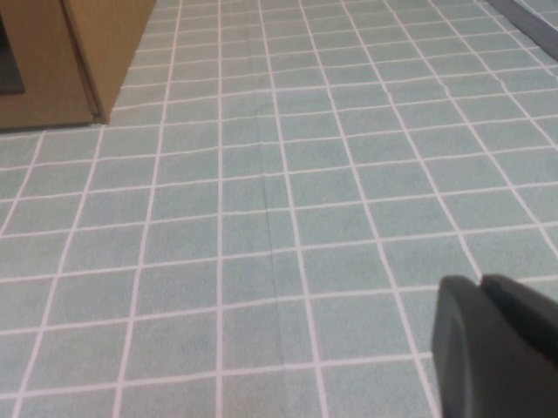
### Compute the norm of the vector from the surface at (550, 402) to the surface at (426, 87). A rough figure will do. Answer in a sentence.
The direct distance between the surface at (550, 402) and the surface at (426, 87) works out to 17 inches.

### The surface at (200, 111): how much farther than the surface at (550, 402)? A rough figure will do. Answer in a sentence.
Depth-wise, the surface at (200, 111) exceeds the surface at (550, 402) by 15 inches.

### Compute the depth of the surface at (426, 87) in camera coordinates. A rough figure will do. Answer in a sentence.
From the lens, the surface at (426, 87) is about 18 inches away.

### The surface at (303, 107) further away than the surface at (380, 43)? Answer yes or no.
no

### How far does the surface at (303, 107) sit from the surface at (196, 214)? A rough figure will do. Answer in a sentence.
The surface at (303, 107) lies at a distance from the surface at (196, 214) of about 6 inches.

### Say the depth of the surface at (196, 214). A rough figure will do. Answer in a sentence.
Along the camera's viewing axis, the surface at (196, 214) is 14 inches out.

